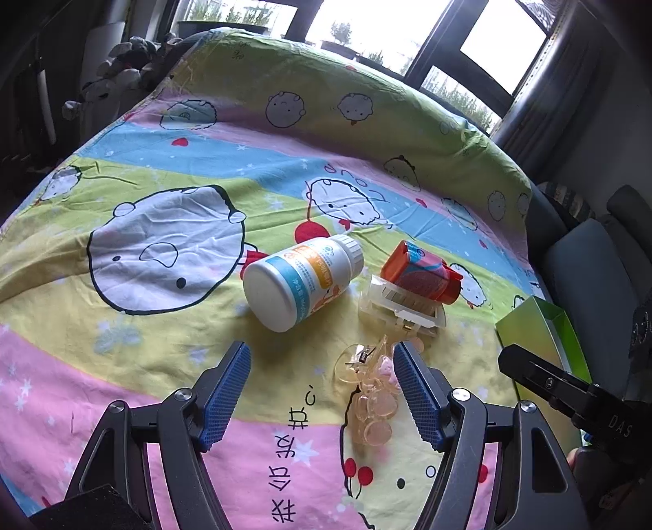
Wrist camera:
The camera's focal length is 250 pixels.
### Roughly how far is the spot at x=267, y=93 from the spot at x=363, y=436 in the actual scene?
531 mm.

### the depth at the spot at x=211, y=433?
65 mm.

### If you measured straight from the spot at x=444, y=170 to the spot at x=292, y=389 with a ruler, what would you get?
577 mm.

